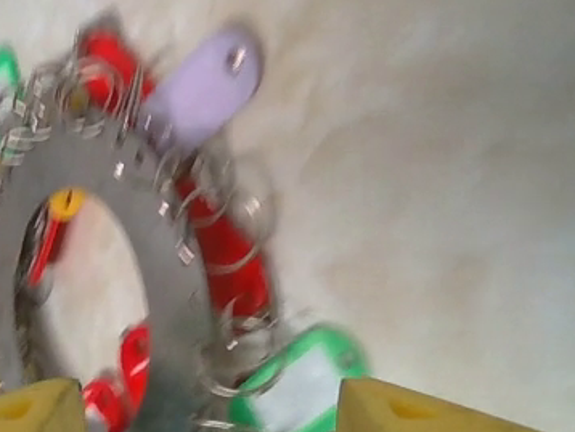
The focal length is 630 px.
Seen from the camera, the surface at <320, 103> lies at a depth of 0.158 m.
As the crow flies, the green tag at <301, 386> to the surface at <52, 201> is 0.111 m.
Measured from the camera, the green tag at <301, 386> is 0.168 m away.
